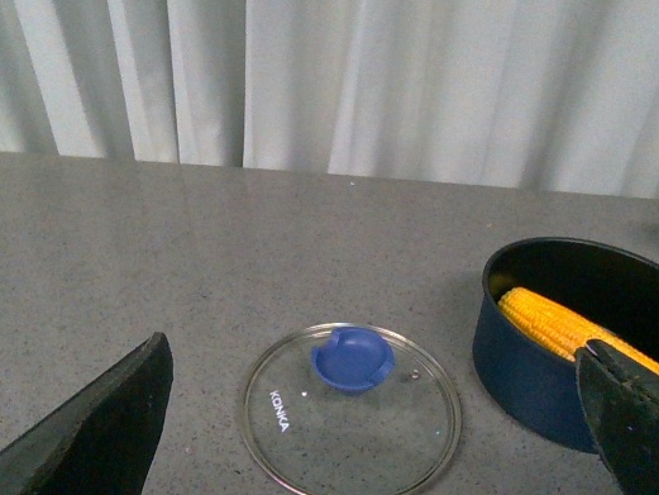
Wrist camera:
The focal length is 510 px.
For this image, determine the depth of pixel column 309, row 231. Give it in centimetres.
62.1 cm from the camera.

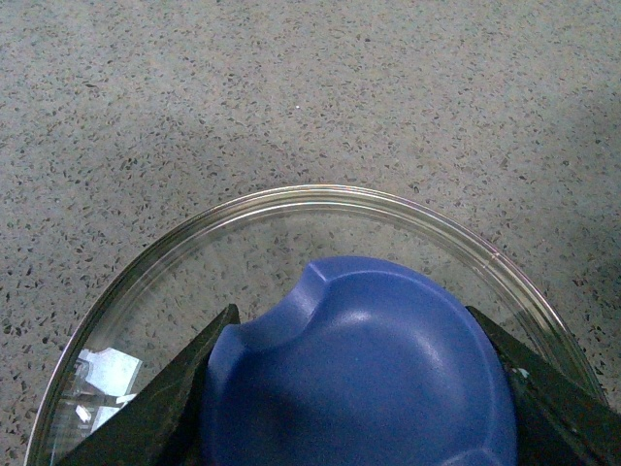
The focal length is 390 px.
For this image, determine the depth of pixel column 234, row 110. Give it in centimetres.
18.6 cm from the camera.

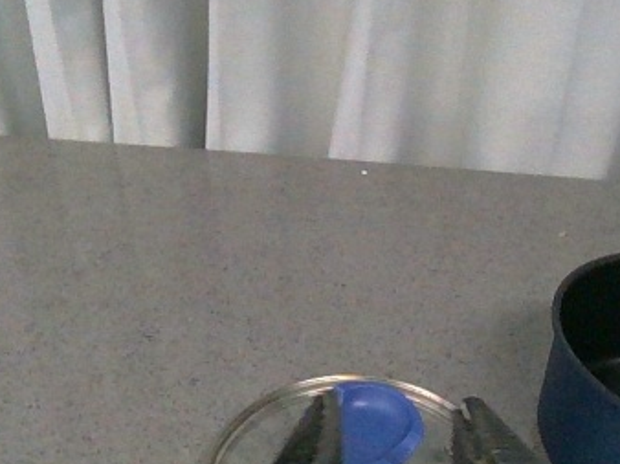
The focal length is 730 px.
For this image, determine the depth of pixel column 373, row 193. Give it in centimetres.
70.3 cm from the camera.

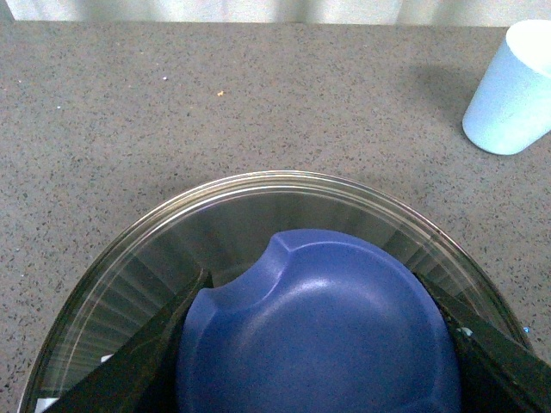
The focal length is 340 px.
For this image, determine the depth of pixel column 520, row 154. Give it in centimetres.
29.8 cm from the camera.

